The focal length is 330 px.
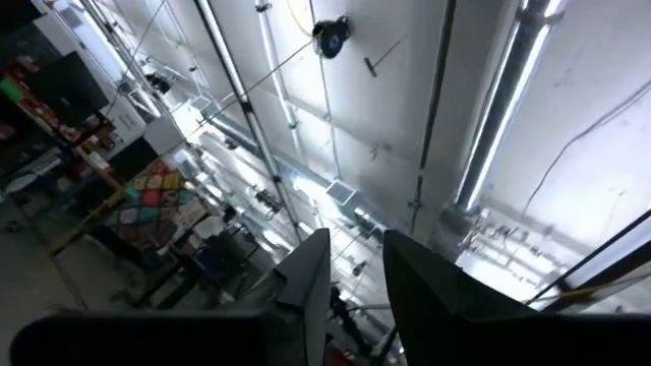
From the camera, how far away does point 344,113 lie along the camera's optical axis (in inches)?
127.06

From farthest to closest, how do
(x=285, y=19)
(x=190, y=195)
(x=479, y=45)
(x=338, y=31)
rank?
(x=190, y=195)
(x=285, y=19)
(x=338, y=31)
(x=479, y=45)

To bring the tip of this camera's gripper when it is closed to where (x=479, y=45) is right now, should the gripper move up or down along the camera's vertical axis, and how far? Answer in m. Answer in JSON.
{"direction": "up", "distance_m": 0.852}

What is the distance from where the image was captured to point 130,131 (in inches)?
166.06

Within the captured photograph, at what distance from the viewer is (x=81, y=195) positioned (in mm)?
3933

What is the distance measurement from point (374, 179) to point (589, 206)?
6.468ft

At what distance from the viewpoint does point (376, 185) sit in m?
3.817

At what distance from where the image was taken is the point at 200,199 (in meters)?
4.747

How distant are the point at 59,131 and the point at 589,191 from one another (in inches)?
160.92

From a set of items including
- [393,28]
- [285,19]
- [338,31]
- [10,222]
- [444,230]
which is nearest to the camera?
[393,28]

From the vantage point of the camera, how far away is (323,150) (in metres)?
3.971

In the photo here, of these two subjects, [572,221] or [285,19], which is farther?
[285,19]

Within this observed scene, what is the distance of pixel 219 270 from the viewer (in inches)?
182.62

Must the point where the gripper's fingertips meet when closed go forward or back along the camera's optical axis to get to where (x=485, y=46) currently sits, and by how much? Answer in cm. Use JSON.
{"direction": "forward", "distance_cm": 179.9}

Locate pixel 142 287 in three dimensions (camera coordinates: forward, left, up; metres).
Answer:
(4.335, 2.458, -1.338)

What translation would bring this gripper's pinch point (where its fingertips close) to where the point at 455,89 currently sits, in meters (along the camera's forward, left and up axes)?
(2.143, -0.860, 0.681)

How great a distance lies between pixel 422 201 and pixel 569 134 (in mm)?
1621

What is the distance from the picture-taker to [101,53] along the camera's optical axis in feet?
13.140

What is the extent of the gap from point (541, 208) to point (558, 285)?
0.602 metres

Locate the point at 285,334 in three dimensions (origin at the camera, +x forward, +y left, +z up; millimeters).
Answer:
(43, 6, -19)

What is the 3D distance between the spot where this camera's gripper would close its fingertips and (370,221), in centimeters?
418.7

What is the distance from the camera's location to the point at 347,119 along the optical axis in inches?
128.31

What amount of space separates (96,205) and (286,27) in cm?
320.8

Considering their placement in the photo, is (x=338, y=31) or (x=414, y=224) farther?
(x=414, y=224)

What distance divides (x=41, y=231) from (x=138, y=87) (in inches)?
82.80

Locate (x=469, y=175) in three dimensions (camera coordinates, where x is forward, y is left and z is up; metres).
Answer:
(2.377, -1.020, 0.079)

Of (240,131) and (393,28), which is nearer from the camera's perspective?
(393,28)
